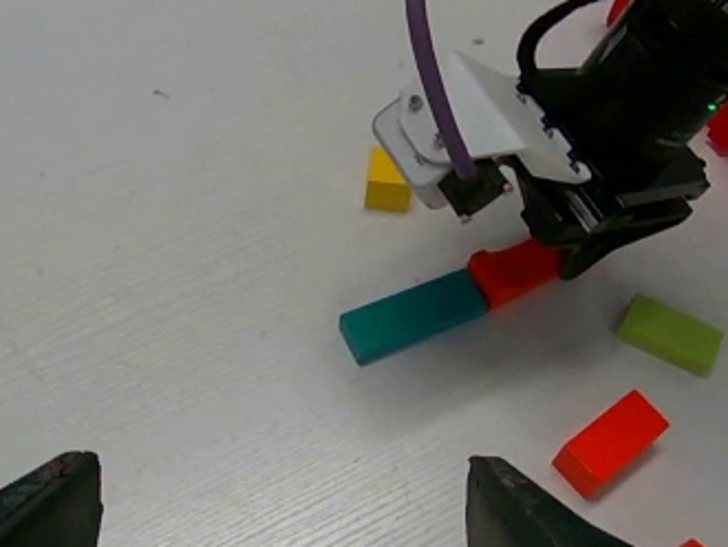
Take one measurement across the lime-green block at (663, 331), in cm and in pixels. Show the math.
Actual span ≈ 5.0 cm
Edge pixels: (627, 315), (716, 355)
Span in the image = √((716 - 627)² + (355 - 315)²) = 98 px
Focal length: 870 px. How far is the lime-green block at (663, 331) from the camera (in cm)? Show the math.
Depth = focal length · actual span / span in the image = 870 · 5.0 / 98 = 44.4 cm
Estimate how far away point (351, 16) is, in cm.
56.2
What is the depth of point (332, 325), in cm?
46.3
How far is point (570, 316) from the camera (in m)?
0.470
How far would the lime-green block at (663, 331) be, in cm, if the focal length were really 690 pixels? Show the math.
Depth = focal length · actual span / span in the image = 690 · 5.0 / 98 = 35.2 cm
